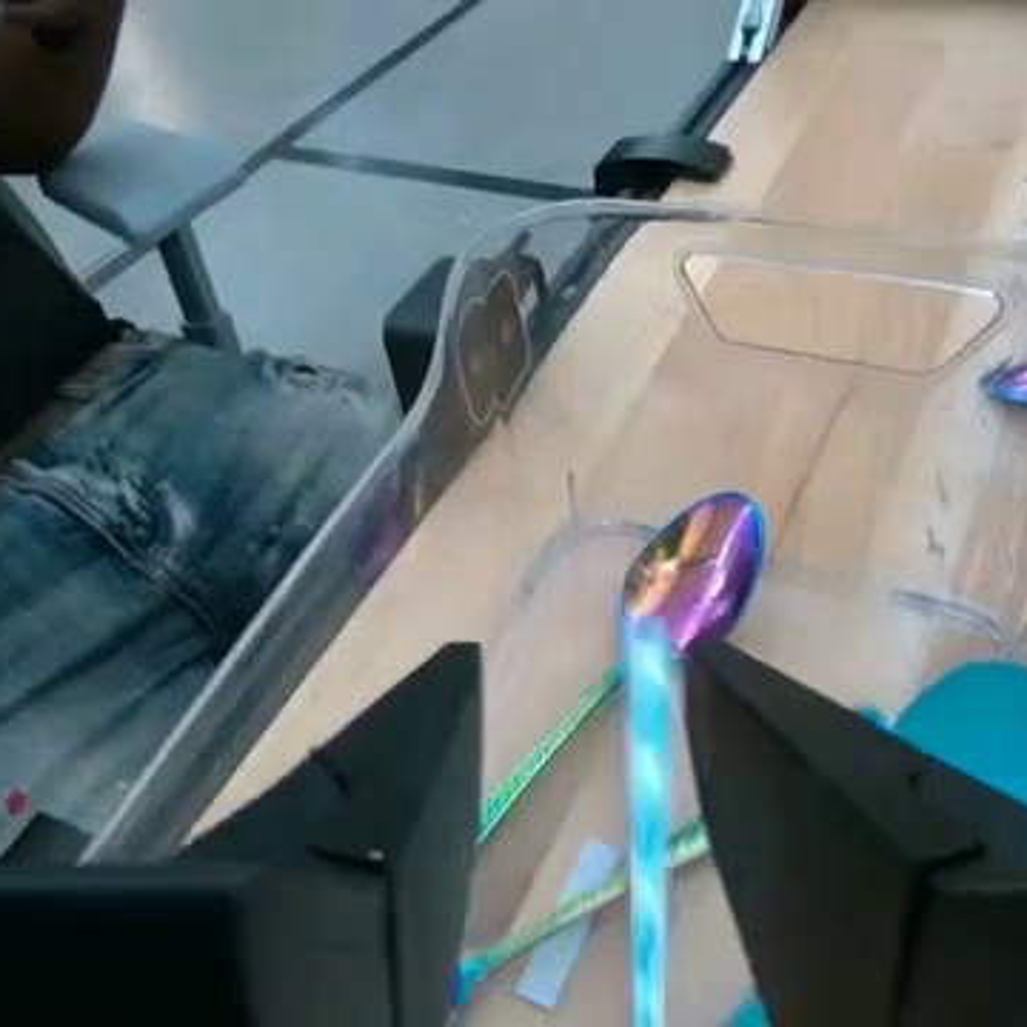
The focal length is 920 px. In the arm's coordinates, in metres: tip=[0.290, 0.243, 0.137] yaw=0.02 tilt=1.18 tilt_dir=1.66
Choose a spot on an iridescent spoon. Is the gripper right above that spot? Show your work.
Iridescent spoon: pixel (697, 571)
Where the gripper would land: below the image
Error right in the image ≈ 0.027 m
Error up in the image ≈ 0.106 m
Image right, in the arm's axes = (cos(yaw), sin(yaw)) = (cos(0.02), sin(0.02)) = (1.000, 0.020)
Image up, in the arm's axes = (-sin(yaw), cos(yaw)) = (-0.020, 1.000)
Move = error right × image right + error up × image up = 0.027 × (1.000, 0.020) + 0.106 × (-0.020, 1.000) = (0.025, 0.107) m
Target = tip + move = (0.290, 0.243) + (0.025, 0.107) = (0.315, 0.350) m
Distance to move = √(0.025² + 0.107²) = 0.110 m
Lined up (within 0.02 m)? 0.110 ≥ 0.02, so no
